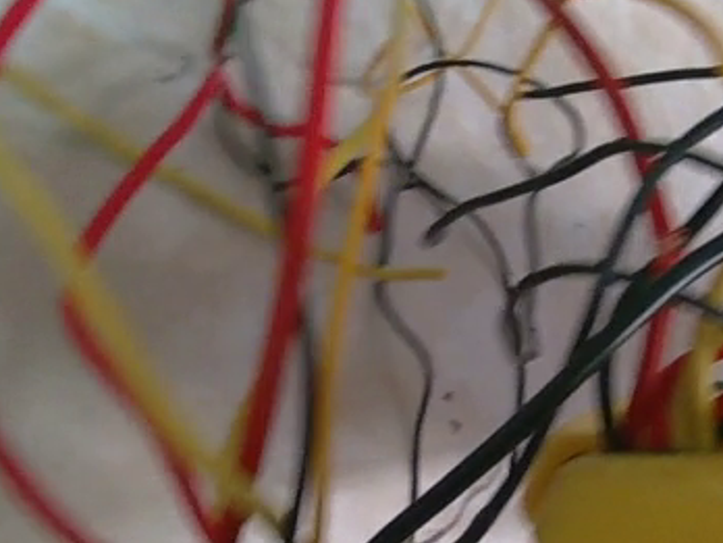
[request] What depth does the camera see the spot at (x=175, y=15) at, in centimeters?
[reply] ~18.4 cm
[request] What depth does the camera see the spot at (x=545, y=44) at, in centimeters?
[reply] ~27.9 cm
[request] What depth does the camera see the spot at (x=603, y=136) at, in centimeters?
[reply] ~31.7 cm
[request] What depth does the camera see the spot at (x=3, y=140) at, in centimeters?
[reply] ~15.2 cm
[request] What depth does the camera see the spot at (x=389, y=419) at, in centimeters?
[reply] ~20.9 cm
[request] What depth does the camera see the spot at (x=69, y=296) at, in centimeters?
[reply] ~15.1 cm
